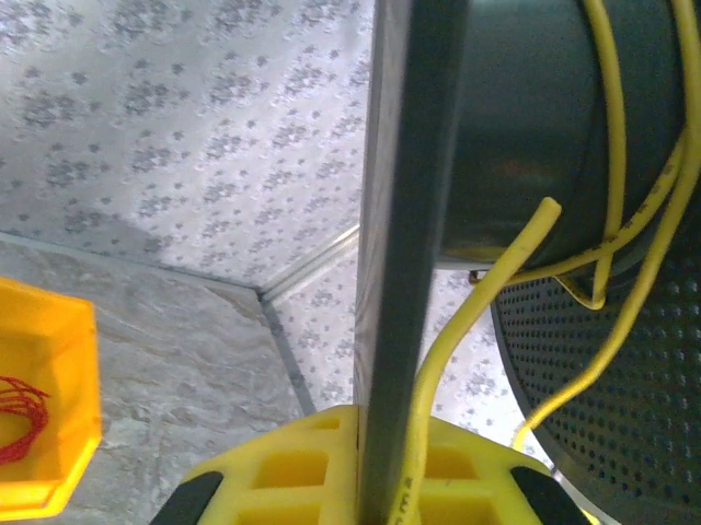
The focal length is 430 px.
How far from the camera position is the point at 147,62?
1.336 feet

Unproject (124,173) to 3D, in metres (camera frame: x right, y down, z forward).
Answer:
(-0.274, -0.107, 0.506)

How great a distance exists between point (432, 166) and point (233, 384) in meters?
0.69

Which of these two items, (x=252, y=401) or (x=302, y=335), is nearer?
(x=252, y=401)

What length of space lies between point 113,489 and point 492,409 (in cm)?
55.0

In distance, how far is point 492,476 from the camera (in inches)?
2.42

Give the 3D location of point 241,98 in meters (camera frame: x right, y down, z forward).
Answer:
(-0.131, -0.189, 0.491)

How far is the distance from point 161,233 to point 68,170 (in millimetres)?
173

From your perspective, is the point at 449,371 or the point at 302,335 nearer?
the point at 449,371

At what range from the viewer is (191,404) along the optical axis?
56.7cm

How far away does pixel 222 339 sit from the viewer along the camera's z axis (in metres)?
0.70

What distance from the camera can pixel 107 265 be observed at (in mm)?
581

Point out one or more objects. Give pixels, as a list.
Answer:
- thin yellow cable (610,131)

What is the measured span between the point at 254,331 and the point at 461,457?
754 millimetres

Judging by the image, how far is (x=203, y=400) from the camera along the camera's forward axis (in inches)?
23.13

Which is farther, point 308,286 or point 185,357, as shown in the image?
point 308,286

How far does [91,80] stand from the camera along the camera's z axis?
0.40 m

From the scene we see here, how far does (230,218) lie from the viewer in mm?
670
